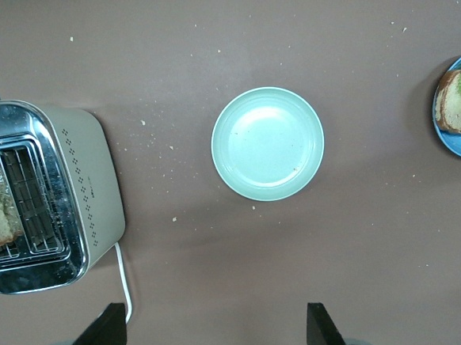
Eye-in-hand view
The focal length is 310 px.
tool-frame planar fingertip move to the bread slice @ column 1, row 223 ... 28.3 centimeters to the left, then 0.6 centimeters up
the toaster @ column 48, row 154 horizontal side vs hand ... left
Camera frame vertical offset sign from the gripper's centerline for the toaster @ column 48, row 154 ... up
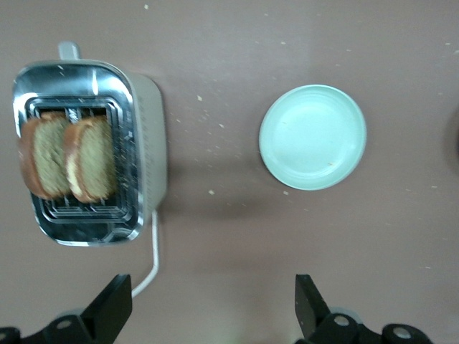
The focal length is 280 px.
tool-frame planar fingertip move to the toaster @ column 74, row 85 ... 18.3 centimeters to the left, then 15.6 centimeters up
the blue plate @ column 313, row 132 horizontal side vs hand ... right
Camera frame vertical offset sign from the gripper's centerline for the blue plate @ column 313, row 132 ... up
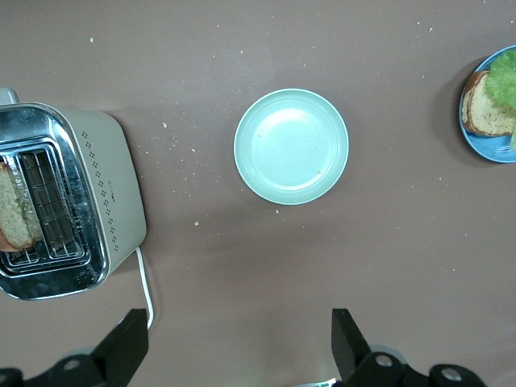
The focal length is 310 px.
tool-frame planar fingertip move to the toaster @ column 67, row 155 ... 22.5 centimeters to the left, then 9.4 centimeters up
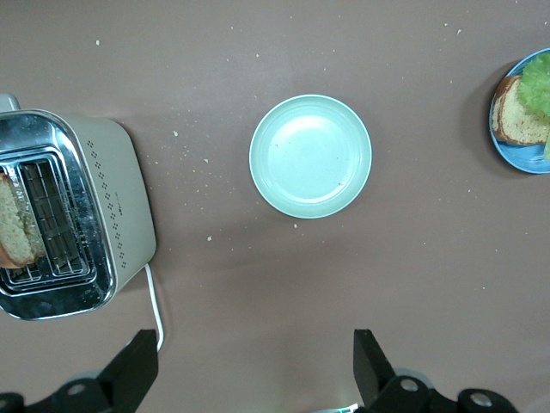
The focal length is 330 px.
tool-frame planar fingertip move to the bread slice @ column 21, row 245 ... 28.3 centimeters to the left, then 0.3 centimeters up
